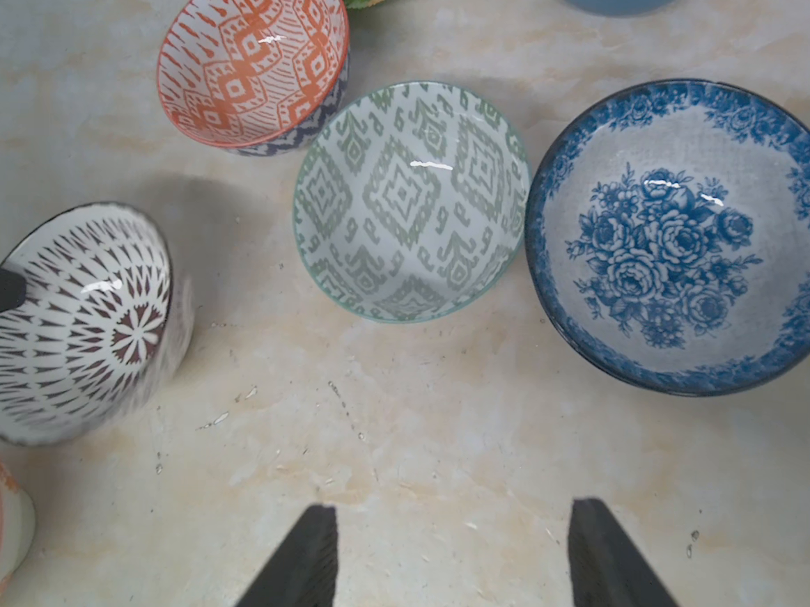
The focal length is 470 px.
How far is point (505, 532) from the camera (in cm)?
22.6
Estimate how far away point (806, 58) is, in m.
0.266
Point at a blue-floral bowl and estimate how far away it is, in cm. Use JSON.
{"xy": [691, 234], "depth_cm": 21.7}
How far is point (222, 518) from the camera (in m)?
0.248
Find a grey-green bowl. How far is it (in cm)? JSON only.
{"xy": [412, 202], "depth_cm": 26.3}
